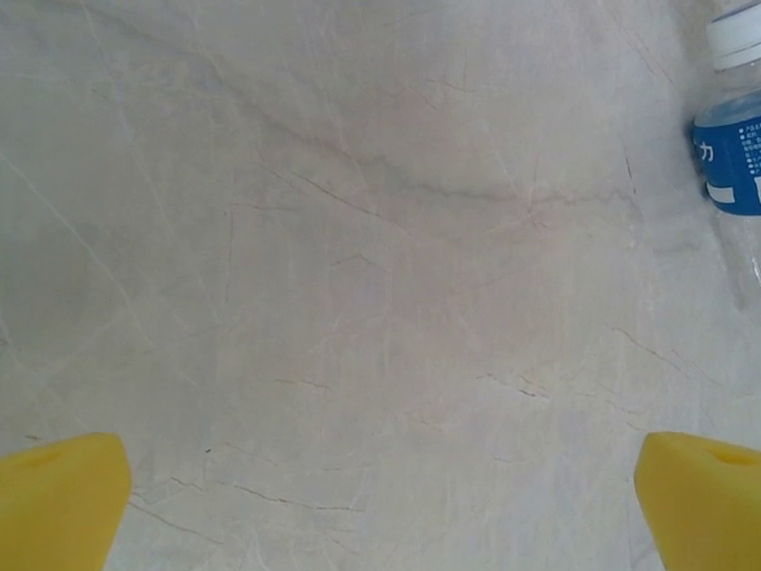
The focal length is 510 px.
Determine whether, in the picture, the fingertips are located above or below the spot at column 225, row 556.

above

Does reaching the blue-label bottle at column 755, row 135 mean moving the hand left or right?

right

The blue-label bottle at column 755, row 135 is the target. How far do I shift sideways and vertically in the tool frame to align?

6.8 inches to the right; 1.0 inches up

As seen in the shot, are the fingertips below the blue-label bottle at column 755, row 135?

yes

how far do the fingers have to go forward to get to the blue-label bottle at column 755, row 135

6.6 inches

